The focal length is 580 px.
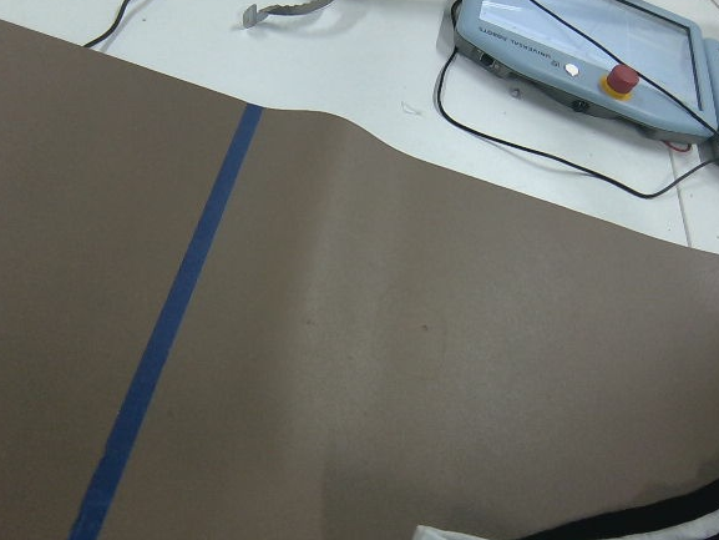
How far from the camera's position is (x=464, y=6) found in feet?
1.999

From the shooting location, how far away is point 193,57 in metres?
0.511

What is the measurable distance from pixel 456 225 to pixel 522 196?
0.058 m

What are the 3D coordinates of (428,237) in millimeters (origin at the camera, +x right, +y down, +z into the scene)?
(39, -18, 330)

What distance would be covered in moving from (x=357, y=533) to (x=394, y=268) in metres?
0.134

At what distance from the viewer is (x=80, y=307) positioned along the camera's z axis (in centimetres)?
25.3

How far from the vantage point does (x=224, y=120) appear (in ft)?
1.100

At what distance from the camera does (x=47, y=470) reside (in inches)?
8.54

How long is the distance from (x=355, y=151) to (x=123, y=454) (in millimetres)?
210

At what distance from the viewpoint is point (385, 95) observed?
55.0cm

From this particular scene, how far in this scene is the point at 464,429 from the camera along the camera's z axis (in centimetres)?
27.3

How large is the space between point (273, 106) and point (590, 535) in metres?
0.399

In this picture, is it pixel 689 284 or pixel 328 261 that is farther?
pixel 689 284

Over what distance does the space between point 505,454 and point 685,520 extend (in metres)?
0.096

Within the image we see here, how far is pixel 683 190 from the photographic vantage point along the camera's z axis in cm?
59.7

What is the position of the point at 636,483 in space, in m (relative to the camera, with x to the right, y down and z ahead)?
(0.135, 0.104, 0.284)

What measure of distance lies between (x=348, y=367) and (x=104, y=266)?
4.85 inches

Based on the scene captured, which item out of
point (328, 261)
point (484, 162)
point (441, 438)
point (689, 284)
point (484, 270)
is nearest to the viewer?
point (441, 438)

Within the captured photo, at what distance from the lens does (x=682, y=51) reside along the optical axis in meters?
0.688

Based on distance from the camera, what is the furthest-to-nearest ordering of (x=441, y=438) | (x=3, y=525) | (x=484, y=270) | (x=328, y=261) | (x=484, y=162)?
(x=484, y=162) → (x=484, y=270) → (x=328, y=261) → (x=441, y=438) → (x=3, y=525)

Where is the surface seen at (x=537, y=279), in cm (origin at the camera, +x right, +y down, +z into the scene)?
(10.3, 0.6, 33.6)

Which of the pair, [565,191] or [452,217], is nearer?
[452,217]

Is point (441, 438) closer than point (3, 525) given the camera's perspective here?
No
